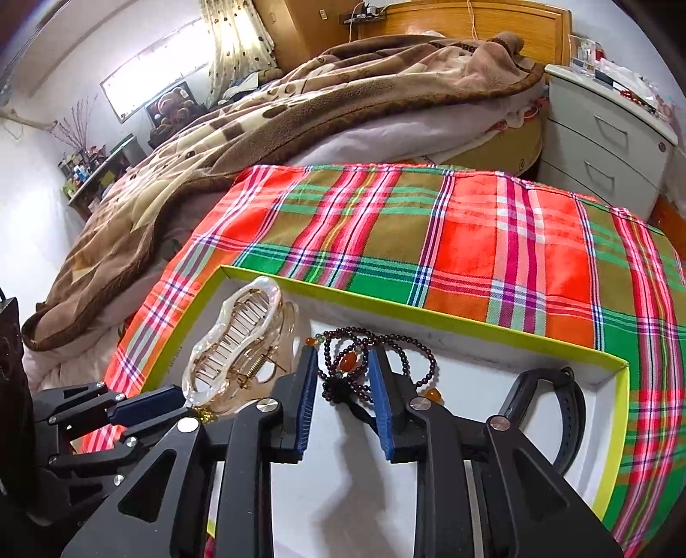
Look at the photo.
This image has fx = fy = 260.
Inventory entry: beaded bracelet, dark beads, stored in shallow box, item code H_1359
The red-and-green plaid cloth at (471, 223) — depth? Reply in plain English.

0.175 m from the camera.

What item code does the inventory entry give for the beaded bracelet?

The item code given for the beaded bracelet is H_1359.

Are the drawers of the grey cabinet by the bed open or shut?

The drawers are shut.

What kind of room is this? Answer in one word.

Bedroom

The surface at (546, 430) further away than the surface at (385, 78)?

No

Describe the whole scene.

A black gripper with blue tips reaches over a shallow white box with a yellow-green rim, which holds a pale hair clip, a string of dark beads and a black band. The box sits on a bright plaid cloth. Behind it are a bed with a brown blanket, a grey set of drawers and a window with a curtain.

Depth of the surface at (370, 424) from the viewer? Reply in plain English.

Roughly 0.125 m from the viewpoint.

